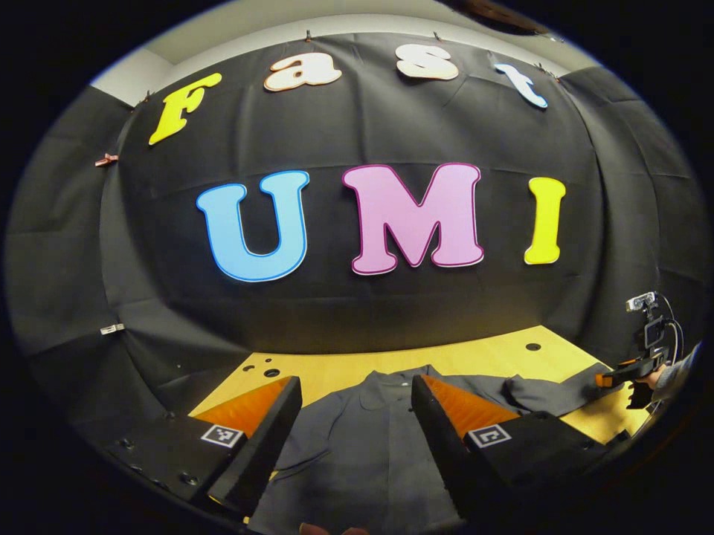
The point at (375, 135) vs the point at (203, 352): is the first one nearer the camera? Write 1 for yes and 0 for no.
1

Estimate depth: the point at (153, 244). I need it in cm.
58.5

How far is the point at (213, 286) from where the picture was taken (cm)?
63.3

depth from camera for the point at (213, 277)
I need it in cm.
62.4

